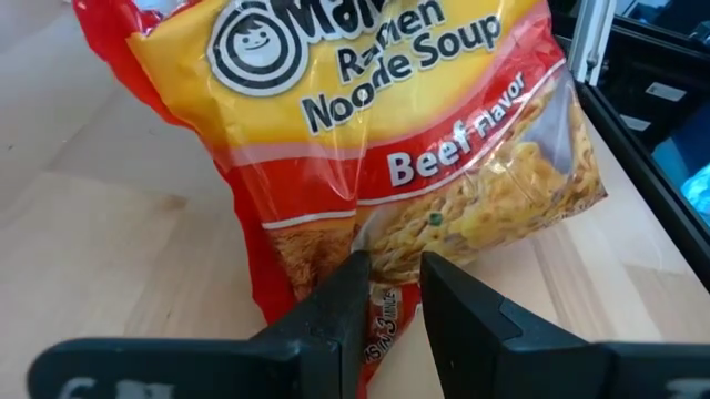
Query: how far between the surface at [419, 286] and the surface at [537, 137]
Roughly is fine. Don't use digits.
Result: six centimetres
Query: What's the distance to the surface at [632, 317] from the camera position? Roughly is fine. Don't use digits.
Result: eighteen centimetres
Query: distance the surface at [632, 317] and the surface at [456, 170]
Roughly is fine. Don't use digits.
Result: fifteen centimetres
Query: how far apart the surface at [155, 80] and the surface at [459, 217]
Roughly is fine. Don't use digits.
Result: nine centimetres
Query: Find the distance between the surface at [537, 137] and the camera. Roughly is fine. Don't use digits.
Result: eleven centimetres
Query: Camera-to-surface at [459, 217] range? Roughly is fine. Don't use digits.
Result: ten centimetres
